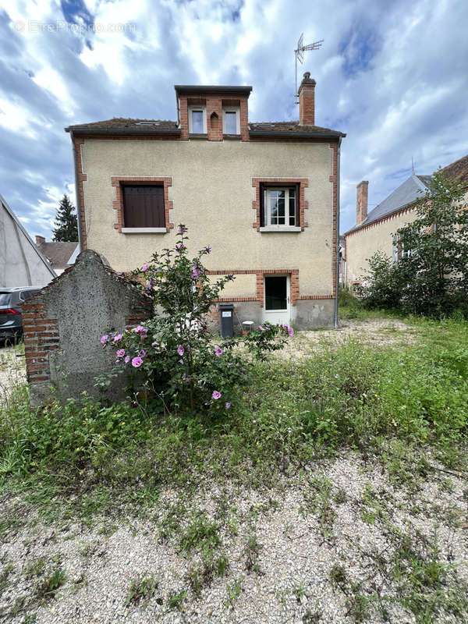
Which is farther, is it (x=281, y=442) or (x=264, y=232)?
(x=264, y=232)

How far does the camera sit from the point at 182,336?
278 centimetres

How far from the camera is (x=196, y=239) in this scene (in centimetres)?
810

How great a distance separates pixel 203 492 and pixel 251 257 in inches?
280

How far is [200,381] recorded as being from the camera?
328 centimetres

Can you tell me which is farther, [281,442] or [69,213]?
[69,213]

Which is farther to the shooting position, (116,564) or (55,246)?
(55,246)

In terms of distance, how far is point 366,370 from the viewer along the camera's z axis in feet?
13.2

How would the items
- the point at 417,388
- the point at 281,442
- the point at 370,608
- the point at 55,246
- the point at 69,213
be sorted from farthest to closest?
1. the point at 69,213
2. the point at 55,246
3. the point at 417,388
4. the point at 281,442
5. the point at 370,608

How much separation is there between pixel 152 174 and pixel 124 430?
7662 mm

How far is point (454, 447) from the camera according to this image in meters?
2.44

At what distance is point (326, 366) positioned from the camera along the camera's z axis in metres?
4.26

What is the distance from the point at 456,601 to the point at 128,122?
38.5 feet

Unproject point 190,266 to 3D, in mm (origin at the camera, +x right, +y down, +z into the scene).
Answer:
(-493, -520, 2906)

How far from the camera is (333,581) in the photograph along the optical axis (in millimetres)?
1415

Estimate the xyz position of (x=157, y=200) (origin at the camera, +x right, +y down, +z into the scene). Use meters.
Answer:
(-2.44, -3.55, 8.09)

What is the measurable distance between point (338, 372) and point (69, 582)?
3.65m

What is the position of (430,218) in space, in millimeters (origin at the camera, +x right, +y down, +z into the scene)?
(7024, -3324, 9094)

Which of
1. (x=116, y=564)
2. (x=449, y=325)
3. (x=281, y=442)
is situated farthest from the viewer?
(x=449, y=325)

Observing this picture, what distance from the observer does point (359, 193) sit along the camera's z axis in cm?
2114

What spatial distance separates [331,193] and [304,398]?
761 cm

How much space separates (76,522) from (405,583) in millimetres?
2090

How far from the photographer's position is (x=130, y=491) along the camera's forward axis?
2025 millimetres
